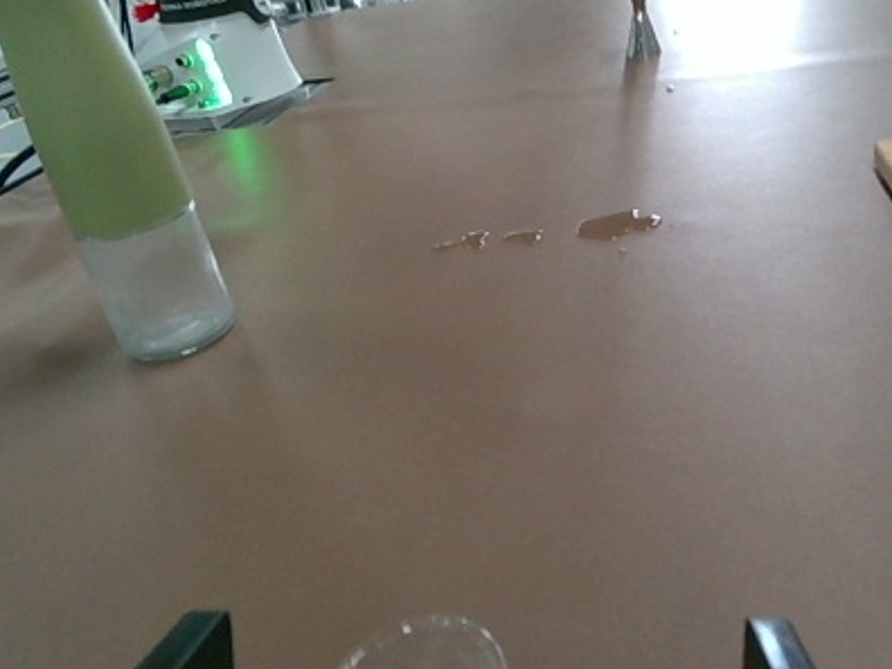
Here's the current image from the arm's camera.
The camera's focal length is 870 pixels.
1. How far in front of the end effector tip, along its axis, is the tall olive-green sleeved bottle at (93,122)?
About 32.0 cm, forward only.
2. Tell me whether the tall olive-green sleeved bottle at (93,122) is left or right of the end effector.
Left, that's it.
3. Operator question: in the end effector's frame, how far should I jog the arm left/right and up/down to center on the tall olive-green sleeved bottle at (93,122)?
Move the gripper 23.3 cm left and 12.8 cm up.
